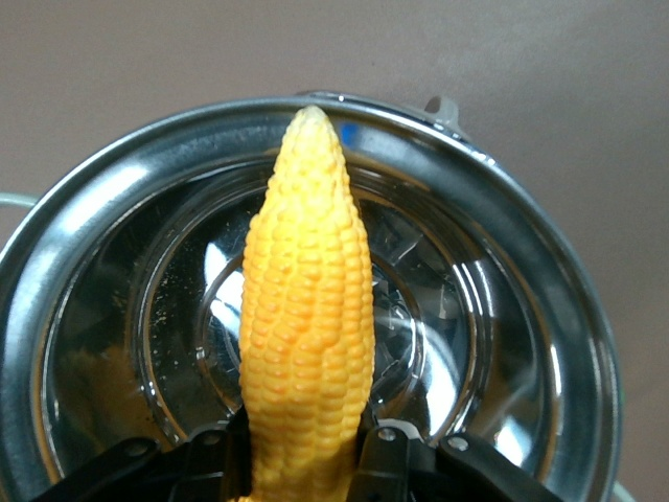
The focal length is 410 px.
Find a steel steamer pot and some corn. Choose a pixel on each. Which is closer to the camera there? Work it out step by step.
Steel steamer pot: pixel (121, 276), depth ≈ 16.7 cm
Corn: pixel (307, 321), depth ≈ 11.5 cm
Compare the depths: 11.5 < 16.7
Answer: corn
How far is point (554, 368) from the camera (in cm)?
14.5
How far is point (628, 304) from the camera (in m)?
0.273
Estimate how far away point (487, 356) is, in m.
0.172
